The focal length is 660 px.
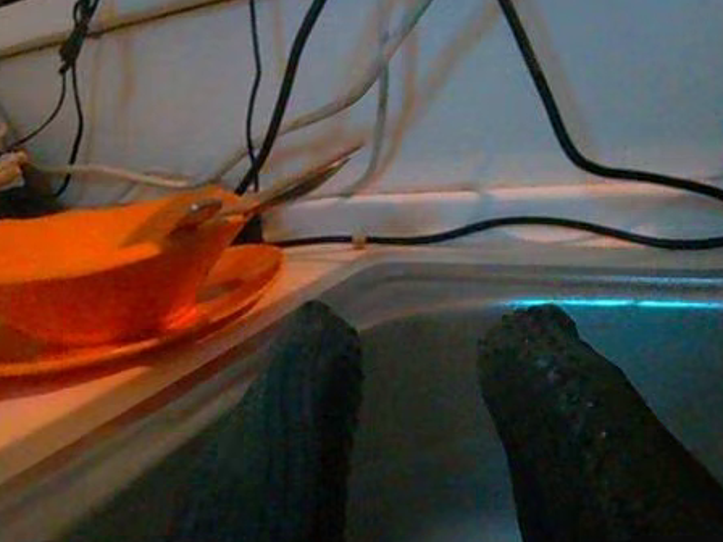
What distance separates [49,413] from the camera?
0.29m

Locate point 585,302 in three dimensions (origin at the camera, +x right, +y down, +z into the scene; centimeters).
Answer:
(11.8, 1.7, 34.1)

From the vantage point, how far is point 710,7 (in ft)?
1.13

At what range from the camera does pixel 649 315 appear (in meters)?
0.33

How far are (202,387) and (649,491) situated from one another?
26.3cm

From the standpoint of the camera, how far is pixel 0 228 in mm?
432

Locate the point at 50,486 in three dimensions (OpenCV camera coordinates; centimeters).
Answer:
(-11.2, 7.8, 23.2)

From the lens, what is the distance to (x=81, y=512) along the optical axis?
22.3 cm

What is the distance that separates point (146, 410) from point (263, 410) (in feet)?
0.75

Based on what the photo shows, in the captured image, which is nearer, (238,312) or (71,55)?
(238,312)

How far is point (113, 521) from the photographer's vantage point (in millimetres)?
230

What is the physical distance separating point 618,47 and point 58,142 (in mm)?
531

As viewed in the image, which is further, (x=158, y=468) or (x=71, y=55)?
(x=71, y=55)

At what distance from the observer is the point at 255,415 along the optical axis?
0.07m

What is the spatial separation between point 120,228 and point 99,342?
124 millimetres

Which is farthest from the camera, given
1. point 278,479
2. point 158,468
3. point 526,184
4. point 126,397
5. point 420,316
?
point 526,184

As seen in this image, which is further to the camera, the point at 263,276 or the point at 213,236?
the point at 263,276

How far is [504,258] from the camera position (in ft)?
1.33

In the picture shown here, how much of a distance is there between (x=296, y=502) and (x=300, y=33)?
0.38m

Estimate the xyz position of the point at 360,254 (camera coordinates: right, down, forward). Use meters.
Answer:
(-0.001, -0.012, 0.477)

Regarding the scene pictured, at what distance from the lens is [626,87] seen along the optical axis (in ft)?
1.24

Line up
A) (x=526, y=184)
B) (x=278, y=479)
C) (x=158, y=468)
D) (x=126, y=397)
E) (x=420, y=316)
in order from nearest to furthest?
(x=278, y=479), (x=158, y=468), (x=126, y=397), (x=420, y=316), (x=526, y=184)
